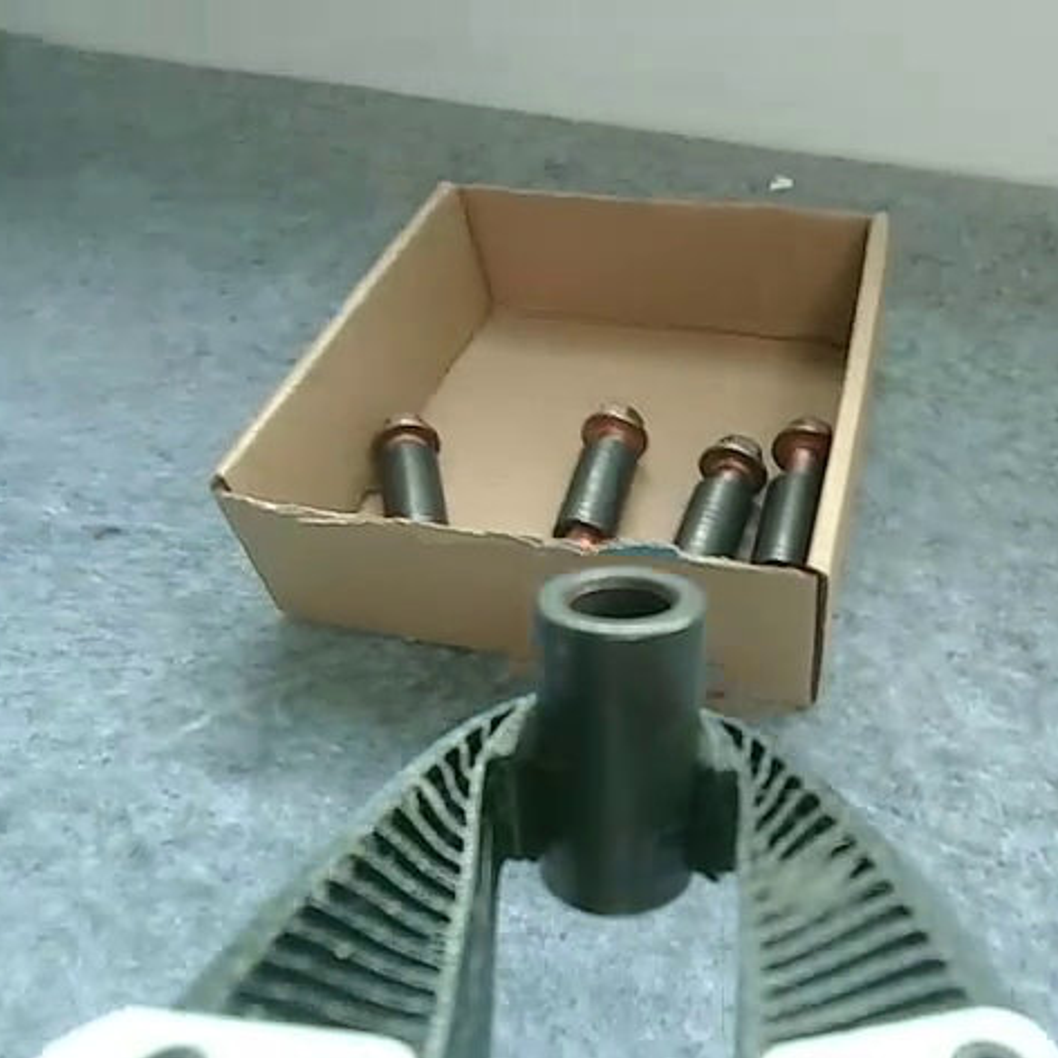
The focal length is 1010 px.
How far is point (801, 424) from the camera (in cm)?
29.7
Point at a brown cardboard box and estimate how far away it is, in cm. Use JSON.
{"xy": [494, 586], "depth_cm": 24.6}
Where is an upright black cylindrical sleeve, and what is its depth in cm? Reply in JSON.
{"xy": [619, 698], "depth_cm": 10.2}
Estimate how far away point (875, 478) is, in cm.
31.1
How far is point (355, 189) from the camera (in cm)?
45.9
